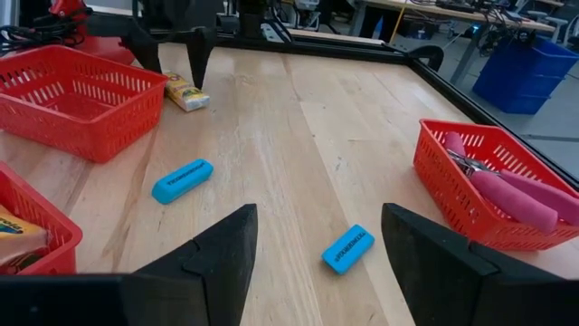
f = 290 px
- Assuming the light-blue eraser block at pixel (353, 244) and the yellow pack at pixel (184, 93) were identical in real size, which would cover more pixels, the light-blue eraser block at pixel (353, 244) or the yellow pack?
[A] the yellow pack
[B] the light-blue eraser block
- [B] the light-blue eraser block
- Sorting the image centre and the yellow pack by x ascending, which comes first, the object or the centre?
[A] the centre
[B] the object
- [B] the object
- Using a camera frame where z increases straight out from the lens, is the z value of the light-blue eraser block at pixel (353, 244) larger than that of the yellow pack?
[A] yes
[B] no
- [B] no
- To stack the light-blue eraser block at pixel (353, 244) on top of the yellow pack, which way across the picture must the light-blue eraser block at pixel (353, 244) be moved, left or right?
[A] right
[B] left
- [B] left
